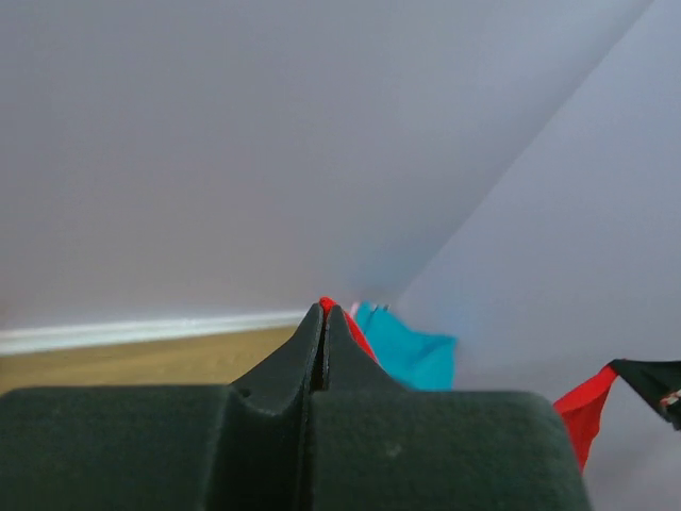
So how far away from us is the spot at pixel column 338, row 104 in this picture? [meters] about 0.586 m
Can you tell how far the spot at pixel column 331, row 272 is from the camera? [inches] about 35.3 in
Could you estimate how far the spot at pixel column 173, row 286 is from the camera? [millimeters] about 711 mm
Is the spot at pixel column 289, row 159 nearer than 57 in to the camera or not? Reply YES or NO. YES
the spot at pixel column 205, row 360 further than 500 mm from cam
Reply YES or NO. YES
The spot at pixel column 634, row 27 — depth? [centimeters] about 73.4 cm
